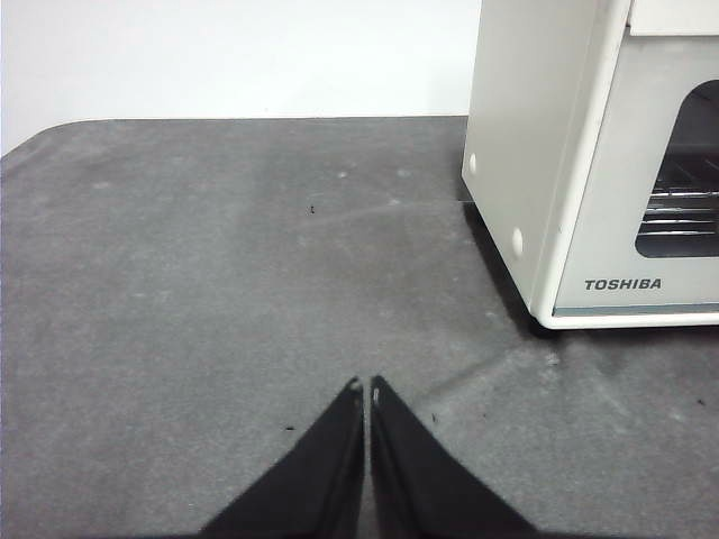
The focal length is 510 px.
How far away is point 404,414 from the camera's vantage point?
0.325ft

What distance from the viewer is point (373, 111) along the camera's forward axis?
0.69 m

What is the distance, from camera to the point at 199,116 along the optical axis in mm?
676

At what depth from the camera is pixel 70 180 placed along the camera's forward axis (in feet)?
1.69

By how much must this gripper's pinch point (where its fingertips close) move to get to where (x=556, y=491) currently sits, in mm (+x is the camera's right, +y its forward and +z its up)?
(83, 105, -69)

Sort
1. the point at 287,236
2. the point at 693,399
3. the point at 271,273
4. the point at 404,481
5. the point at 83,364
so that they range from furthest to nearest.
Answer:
the point at 287,236 → the point at 271,273 → the point at 83,364 → the point at 693,399 → the point at 404,481

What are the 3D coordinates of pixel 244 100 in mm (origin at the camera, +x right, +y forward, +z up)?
(-161, 668, 222)

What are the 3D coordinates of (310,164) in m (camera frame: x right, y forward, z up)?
(-0.062, 0.551, 0.114)

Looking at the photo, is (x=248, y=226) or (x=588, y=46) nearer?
(x=588, y=46)

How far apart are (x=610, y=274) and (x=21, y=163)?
0.59m

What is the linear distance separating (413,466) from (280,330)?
9.80 inches

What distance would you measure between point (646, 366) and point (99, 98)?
67.8cm

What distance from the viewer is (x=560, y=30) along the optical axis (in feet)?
0.78

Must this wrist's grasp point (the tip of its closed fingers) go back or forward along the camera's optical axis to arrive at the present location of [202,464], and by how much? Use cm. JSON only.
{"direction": "forward", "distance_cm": 11.7}

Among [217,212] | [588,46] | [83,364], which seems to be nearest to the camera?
[588,46]

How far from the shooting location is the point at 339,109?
683mm

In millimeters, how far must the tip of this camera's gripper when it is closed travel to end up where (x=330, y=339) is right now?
192

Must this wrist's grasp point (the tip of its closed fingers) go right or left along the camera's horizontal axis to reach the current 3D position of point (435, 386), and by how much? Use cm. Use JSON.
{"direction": "right", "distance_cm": 3.6}

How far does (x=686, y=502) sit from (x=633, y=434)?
0.04m

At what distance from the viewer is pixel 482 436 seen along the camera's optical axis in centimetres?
25.4

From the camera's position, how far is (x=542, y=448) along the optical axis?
0.25 m

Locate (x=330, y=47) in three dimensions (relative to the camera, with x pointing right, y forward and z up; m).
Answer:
(-0.046, 0.639, 0.278)

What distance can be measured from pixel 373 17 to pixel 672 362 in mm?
515

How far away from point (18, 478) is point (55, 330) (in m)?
0.11

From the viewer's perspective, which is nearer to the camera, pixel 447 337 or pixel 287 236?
pixel 447 337

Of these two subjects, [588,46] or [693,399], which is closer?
[588,46]

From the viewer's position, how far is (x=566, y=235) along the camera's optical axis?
0.819ft
